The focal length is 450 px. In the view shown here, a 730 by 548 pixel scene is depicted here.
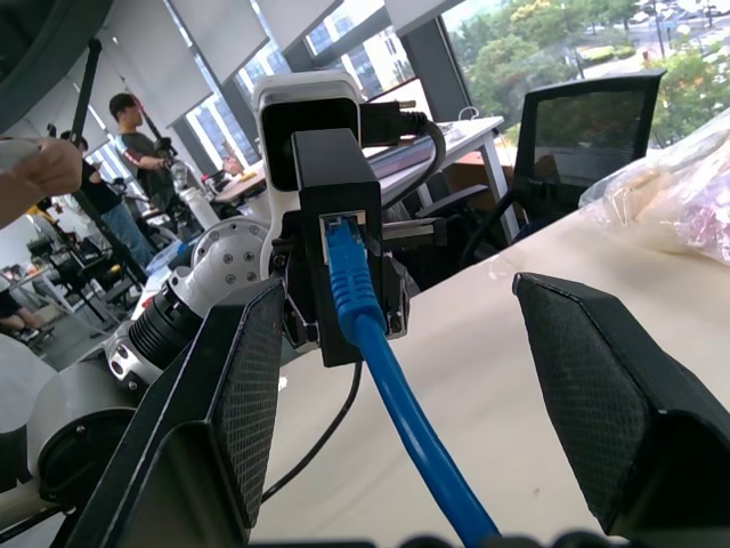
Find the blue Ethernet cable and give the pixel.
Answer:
(388, 378)

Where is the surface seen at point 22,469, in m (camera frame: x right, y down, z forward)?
(-0.192, 0.111, 0.254)

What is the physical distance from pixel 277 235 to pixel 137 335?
0.152 m

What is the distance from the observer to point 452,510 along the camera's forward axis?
6.8 centimetres

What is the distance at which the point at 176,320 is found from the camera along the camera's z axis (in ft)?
0.959

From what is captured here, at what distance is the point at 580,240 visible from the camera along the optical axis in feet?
1.875

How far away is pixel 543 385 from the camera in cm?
9.3

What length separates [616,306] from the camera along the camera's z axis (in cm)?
7.5

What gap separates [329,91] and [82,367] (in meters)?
0.255

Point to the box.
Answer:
[326, 166]

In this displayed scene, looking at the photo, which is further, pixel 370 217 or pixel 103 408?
pixel 103 408

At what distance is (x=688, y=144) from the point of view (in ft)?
1.689

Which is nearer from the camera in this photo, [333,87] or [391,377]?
[391,377]

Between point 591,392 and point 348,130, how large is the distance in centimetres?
11.8

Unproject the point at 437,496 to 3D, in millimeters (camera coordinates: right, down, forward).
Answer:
(12, 34, 69)

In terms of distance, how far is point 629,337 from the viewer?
0.068 m

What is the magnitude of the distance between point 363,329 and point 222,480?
36 mm

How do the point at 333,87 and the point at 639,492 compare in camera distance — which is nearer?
the point at 639,492

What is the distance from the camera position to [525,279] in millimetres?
104
